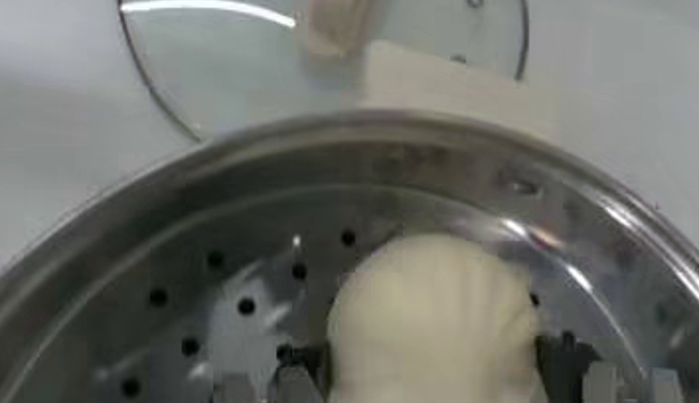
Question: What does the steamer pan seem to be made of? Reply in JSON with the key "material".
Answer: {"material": "metal"}

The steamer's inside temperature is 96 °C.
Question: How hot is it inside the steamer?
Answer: It is 96 °C inside the steamer.

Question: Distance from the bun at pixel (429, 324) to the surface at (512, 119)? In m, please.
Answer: Roughly 0.095 m in a straight line.

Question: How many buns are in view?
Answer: There is one bun in view.

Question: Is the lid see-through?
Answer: Yes, it is.

